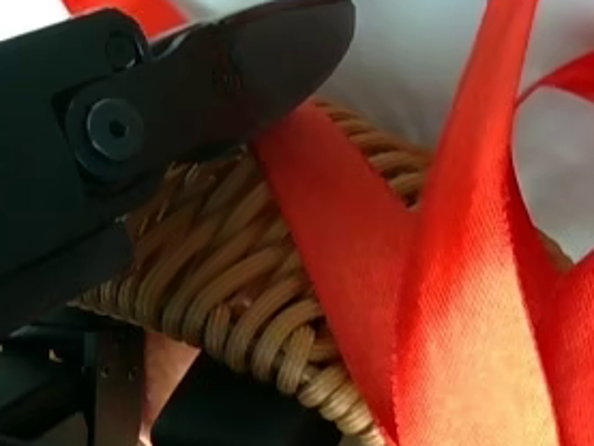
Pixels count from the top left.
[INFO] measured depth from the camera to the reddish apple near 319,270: not visible
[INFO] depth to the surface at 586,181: 0.19 metres
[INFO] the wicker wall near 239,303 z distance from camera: 0.12 metres
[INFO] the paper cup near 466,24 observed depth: not in this picture
